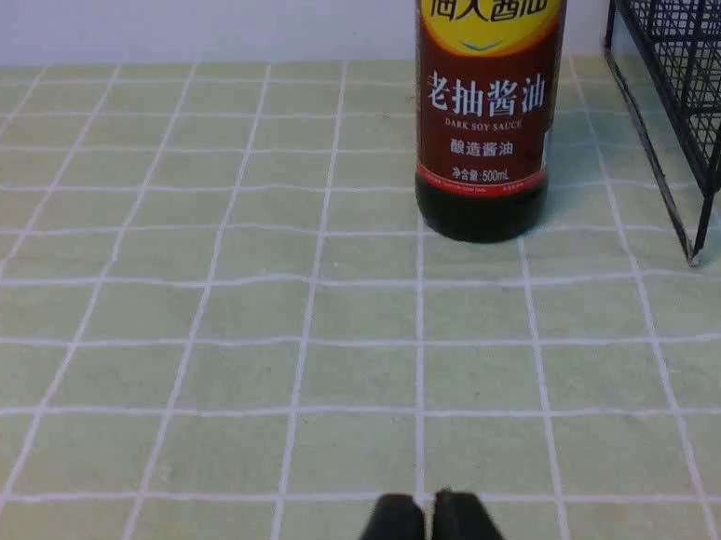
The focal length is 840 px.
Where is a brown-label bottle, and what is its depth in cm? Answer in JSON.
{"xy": [490, 40], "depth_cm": 33.3}
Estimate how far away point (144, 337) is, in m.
0.358
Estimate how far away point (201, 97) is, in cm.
51.7
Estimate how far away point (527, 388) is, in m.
0.334
